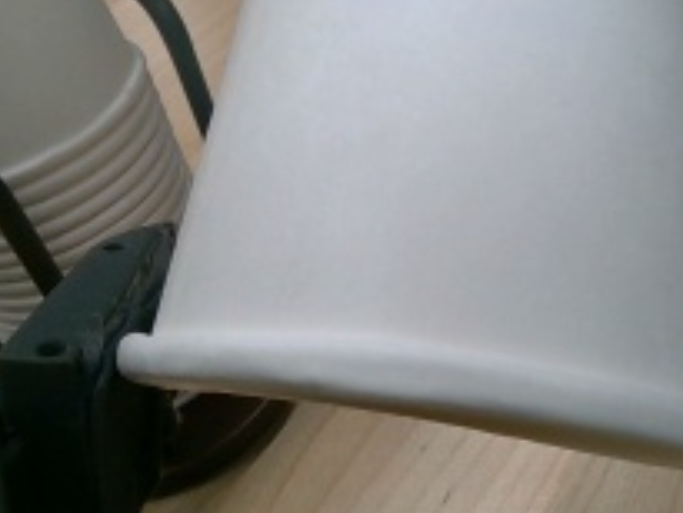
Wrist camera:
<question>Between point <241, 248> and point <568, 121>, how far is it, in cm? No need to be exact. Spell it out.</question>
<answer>Three centimetres.</answer>
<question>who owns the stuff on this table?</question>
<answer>can't tell from a photo</answer>
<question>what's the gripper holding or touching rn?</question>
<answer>It looks to be touching an upside-down white paper cup near its rim.</answer>
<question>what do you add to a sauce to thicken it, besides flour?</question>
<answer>cornstarch mixed with cold water</answer>
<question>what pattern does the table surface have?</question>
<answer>light wood grain</answer>
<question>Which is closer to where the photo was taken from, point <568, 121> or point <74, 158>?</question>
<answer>Point <568, 121>.</answer>
